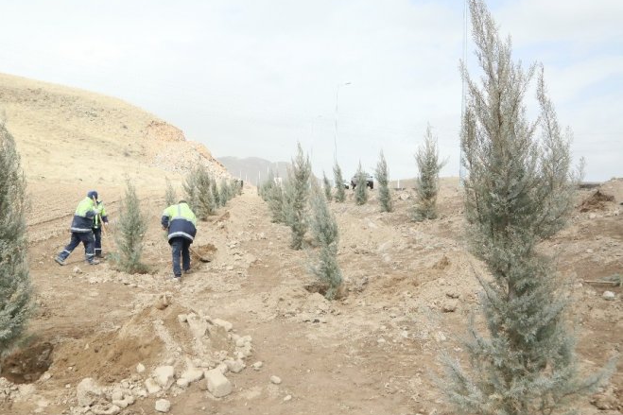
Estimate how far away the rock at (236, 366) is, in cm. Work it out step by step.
Opposite edges: (224, 364), (245, 364)
Physical span: about 25.0 cm
Apparent span = 245 - 224 = 21 px
Focal length: about 440 px
Distance from the camera = focal length * physical span / apparent span = 440 * 25.0 / 21 = 523.8 cm
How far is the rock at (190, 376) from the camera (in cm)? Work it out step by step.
Opposite edges: (176, 383), (203, 369)
Physical span: about 32.3 cm
Apparent span = sqrt((203 - 176)^2 + (383 - 369)^2) = 30 px
Distance from the camera = focal length * physical span / apparent span = 440 * 32.3 / 30 = 473.7 cm
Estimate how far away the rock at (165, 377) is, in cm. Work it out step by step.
Opposite edges: (163, 365), (163, 388)
Physical span: about 24.5 cm
Apparent span = 388 - 365 = 23 px
Distance from the camera = focal length * physical span / apparent span = 440 * 24.5 / 23 = 468.7 cm
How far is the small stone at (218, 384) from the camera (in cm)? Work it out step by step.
Opposite edges: (217, 368), (217, 397)
Physical span: about 30.6 cm
Apparent span = 397 - 368 = 29 px
Distance from the camera = focal length * physical span / apparent span = 440 * 30.6 / 29 = 464.3 cm
